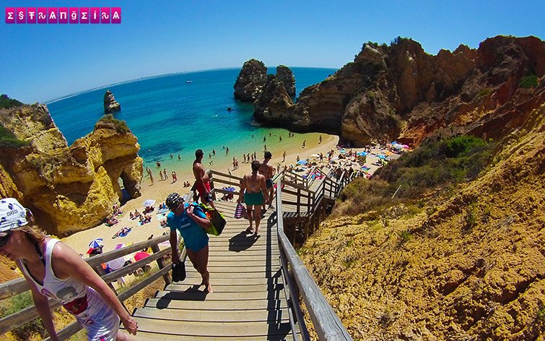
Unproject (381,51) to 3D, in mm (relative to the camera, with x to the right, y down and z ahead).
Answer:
(14987, -16327, 36531)

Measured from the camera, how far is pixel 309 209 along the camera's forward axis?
902cm

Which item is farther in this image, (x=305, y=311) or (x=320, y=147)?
(x=320, y=147)

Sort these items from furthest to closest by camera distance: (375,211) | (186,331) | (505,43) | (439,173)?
(505,43) > (439,173) > (375,211) > (186,331)

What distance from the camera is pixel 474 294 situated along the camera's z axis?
8.13 feet

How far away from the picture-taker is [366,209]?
7504 millimetres

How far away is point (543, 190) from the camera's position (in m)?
2.96

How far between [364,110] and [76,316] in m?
34.8

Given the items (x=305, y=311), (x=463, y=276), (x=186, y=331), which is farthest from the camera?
(x=305, y=311)

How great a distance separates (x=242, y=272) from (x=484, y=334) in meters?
3.45

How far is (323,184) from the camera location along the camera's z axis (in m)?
10.3

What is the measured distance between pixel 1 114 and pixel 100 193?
27.5ft

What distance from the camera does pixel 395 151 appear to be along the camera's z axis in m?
28.0

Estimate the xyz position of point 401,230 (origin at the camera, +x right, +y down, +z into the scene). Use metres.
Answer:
(2.11, 0.97, 4.33)

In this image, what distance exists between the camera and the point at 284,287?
12.6 feet

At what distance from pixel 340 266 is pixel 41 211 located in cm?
2124

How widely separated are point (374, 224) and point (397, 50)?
38.4 meters

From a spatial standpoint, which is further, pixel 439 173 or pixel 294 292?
pixel 439 173

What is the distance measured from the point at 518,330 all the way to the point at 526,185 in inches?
76.9

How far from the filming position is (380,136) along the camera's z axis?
106 ft

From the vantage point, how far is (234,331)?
3.29 metres

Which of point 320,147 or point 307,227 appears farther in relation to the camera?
point 320,147

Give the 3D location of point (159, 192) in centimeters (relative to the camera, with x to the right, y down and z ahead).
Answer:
(-1010, 196, 2369)
